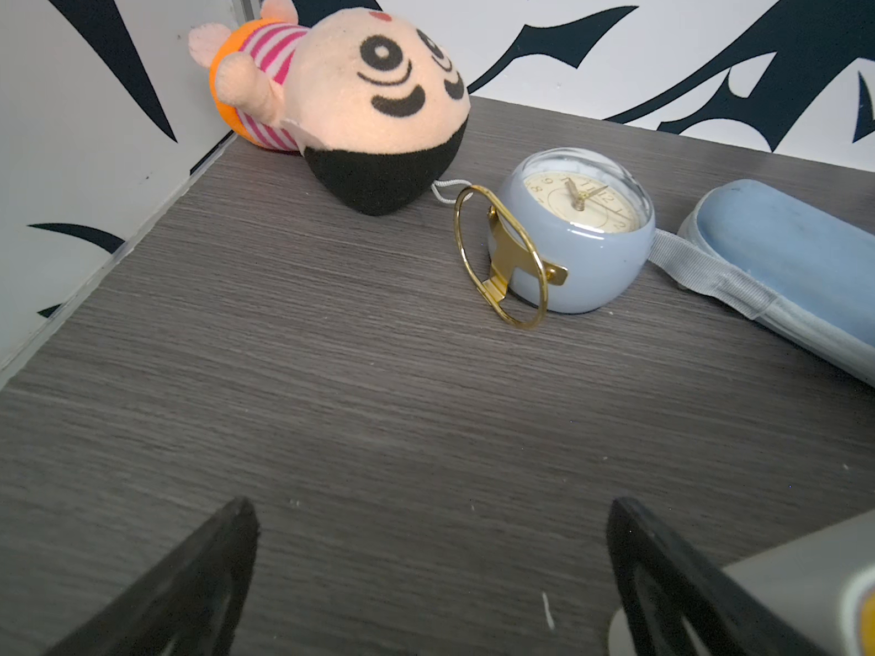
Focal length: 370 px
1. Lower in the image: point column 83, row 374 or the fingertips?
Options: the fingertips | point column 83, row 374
the fingertips
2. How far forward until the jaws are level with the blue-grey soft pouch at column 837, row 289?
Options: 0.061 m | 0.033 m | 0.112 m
0.112 m
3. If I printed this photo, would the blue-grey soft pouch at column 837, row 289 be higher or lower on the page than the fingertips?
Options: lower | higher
higher
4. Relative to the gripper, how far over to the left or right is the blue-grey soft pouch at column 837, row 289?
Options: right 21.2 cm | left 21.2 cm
right 21.2 cm
